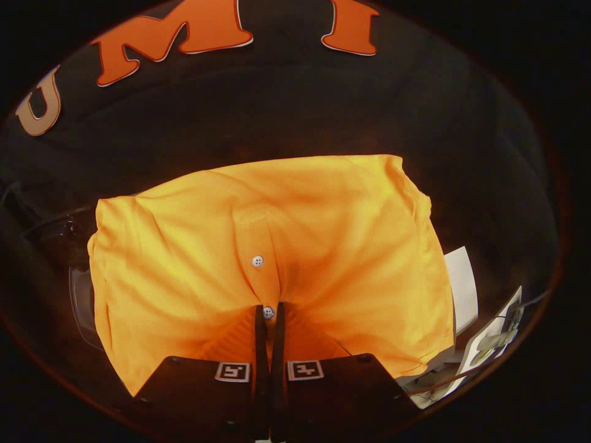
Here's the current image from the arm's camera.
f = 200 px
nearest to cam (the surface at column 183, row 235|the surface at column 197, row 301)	surface at column 197, row 301
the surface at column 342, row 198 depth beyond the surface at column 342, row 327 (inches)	2.3
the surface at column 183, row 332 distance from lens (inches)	4.4
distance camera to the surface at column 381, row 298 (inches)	5.3
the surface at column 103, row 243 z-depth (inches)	5.5
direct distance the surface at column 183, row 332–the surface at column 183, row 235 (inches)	3.8
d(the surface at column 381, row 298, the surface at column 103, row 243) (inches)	11.2
